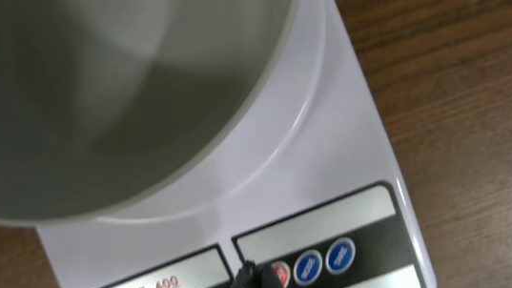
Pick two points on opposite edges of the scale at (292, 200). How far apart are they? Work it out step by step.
Actual span ≈ 15.1 cm
Edges: (56, 274), (389, 143)
Span in the image = √((389 − 56)² + (274 − 143)²) = 358 px
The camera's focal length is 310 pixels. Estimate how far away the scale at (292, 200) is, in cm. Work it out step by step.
Depth = focal length × actual span / span in the image = 310 × 15.1 / 358 = 13.1 cm
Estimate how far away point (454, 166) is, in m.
0.142
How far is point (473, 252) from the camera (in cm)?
14.4
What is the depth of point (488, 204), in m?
0.142
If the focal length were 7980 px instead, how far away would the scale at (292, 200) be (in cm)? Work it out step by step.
Depth = focal length × actual span / span in the image = 7980 × 15.1 / 358 = 336.6 cm
